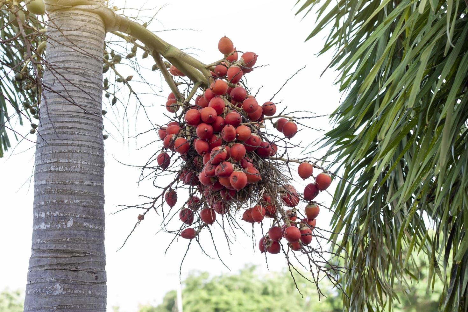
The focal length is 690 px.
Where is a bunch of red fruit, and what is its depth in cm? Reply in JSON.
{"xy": [228, 150], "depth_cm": 128.6}
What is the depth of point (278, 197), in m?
1.352
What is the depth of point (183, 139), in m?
1.354
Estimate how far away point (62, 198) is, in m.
1.317
